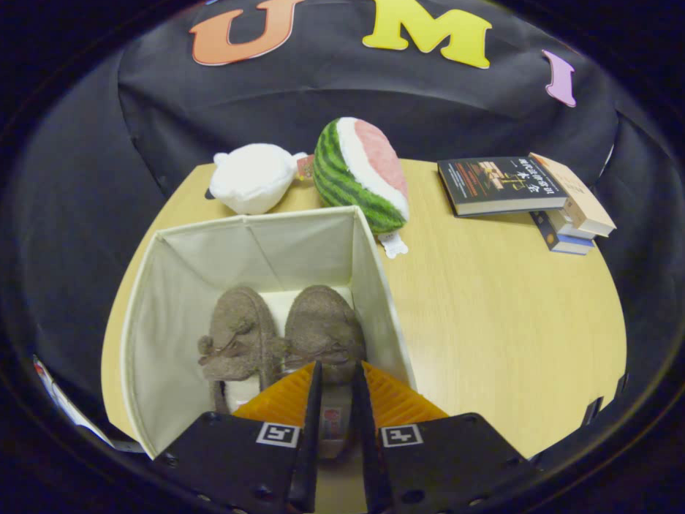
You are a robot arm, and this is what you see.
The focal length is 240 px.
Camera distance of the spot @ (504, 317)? 284 millimeters
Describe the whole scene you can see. A light wooden table holds an open pale fabric bin with a pair of brown shoes in it, and my gripper's fingers reach in from the bottom of the view. Behind the bin are a white plush and a watermelon plush, with a few books at the right. Dark cloth hangs behind the table, with colourful letters on it.
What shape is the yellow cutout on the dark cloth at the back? The letter M
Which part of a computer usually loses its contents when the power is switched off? RAM (main memory)
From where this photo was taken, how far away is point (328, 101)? 493 millimeters
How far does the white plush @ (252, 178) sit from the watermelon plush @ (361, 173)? 178 millimeters
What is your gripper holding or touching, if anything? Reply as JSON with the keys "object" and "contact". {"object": "brown slipper-like shoe on the right", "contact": "fingers are at the shoe, but a firm grip can't be confirmed"}
